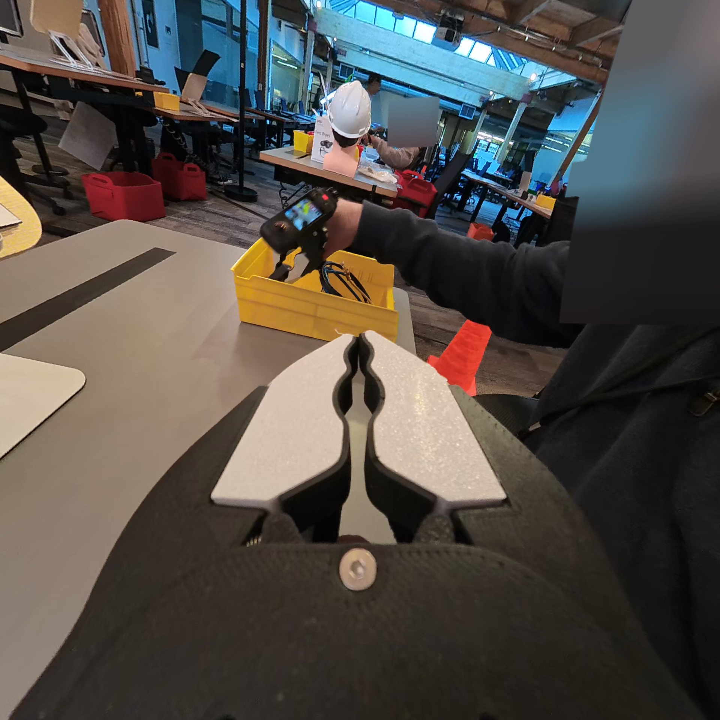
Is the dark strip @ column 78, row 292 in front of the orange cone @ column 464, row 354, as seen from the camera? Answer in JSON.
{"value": true}

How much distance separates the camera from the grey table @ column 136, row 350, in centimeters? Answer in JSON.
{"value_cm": 43.9}

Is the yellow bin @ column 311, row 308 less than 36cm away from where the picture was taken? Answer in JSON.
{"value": false}

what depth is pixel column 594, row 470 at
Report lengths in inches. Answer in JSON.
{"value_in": 10.4}

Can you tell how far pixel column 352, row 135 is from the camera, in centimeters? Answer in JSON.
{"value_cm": 149.0}

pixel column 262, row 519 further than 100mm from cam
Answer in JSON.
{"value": false}

